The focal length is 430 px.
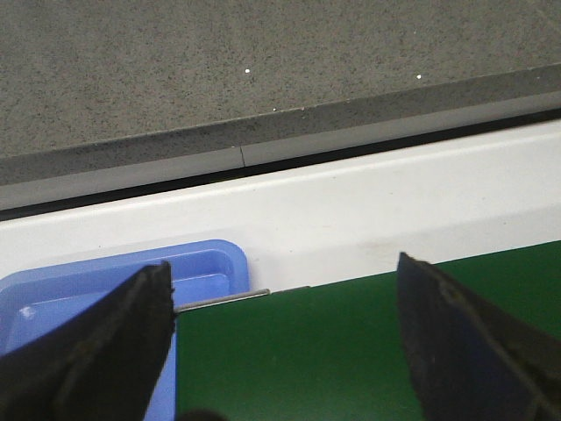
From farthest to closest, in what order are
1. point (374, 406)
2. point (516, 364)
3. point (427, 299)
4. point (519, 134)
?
point (519, 134) → point (374, 406) → point (427, 299) → point (516, 364)

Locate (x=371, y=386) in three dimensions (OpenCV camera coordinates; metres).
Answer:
(0.062, 0.135, 0.300)

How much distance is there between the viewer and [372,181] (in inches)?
19.77

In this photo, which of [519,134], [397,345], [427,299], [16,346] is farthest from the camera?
[519,134]

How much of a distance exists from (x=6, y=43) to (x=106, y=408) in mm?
665

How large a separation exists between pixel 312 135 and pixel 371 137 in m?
0.076

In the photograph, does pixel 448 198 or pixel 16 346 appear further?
pixel 448 198

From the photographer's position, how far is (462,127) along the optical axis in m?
0.537

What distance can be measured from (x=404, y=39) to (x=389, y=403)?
0.395 meters

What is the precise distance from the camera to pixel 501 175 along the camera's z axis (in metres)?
0.486

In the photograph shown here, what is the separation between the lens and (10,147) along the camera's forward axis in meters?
0.457

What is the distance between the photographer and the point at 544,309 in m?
0.322

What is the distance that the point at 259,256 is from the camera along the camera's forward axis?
0.453 metres

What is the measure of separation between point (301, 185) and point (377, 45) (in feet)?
0.616

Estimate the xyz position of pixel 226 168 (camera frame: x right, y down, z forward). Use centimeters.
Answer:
(-6.7, -2.7, 52.6)

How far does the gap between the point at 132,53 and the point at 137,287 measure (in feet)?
1.701

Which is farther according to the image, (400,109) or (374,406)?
(400,109)

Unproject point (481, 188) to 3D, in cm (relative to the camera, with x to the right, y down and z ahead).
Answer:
(22.2, -0.3, 47.9)

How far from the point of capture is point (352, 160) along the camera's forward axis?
52.7 cm

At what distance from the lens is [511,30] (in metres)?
0.497

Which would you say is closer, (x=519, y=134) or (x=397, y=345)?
(x=397, y=345)

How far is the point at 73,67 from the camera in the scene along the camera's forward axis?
541mm

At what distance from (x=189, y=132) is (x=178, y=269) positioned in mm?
143
